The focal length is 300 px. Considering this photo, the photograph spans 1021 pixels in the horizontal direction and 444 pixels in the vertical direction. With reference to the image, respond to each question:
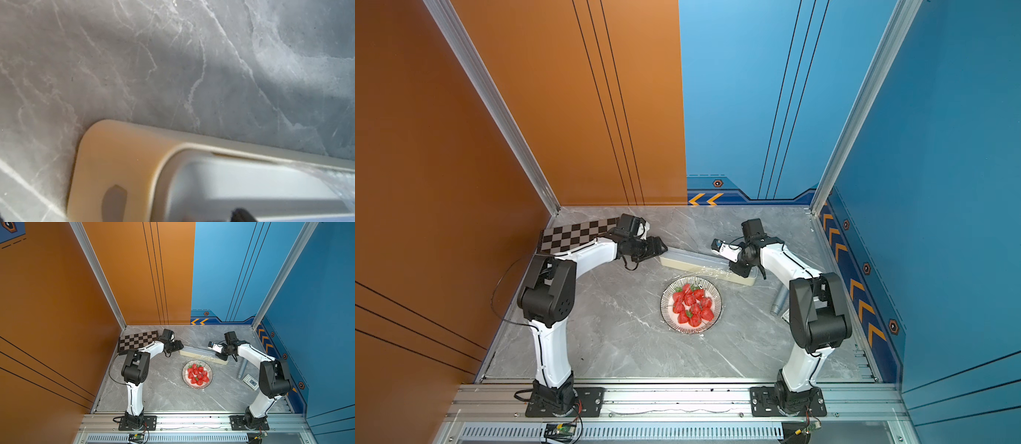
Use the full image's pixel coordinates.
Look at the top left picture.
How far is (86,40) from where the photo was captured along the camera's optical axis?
135 mm

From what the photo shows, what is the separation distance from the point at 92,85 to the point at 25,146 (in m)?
0.039

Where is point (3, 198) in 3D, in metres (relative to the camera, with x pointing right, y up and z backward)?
(-0.073, -0.034, -0.120)

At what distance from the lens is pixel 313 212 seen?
163 mm

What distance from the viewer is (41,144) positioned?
5.02 inches

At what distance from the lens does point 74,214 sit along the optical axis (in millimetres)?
133

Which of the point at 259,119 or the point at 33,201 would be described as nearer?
the point at 33,201

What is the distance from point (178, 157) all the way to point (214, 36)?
0.355 feet

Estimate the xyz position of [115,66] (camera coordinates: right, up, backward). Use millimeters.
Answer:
(-32, 21, -148)

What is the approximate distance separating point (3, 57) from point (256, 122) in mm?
176

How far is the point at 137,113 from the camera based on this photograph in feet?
0.529

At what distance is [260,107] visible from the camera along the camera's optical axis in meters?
0.235

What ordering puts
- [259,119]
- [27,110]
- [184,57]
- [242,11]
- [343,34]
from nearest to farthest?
[27,110]
[184,57]
[242,11]
[259,119]
[343,34]

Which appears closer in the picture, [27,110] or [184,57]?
[27,110]

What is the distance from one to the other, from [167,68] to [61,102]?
0.065 meters

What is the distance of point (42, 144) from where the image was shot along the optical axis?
0.128 meters

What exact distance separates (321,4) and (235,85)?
5.16 inches

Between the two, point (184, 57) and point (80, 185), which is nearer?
point (80, 185)

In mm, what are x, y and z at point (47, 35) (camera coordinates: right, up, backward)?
(-58, 31, -122)

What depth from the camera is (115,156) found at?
0.389 ft

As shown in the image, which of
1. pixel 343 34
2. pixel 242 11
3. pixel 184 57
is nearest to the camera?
pixel 184 57

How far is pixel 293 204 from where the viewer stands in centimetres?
15.2

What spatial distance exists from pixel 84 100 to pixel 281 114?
16.6cm
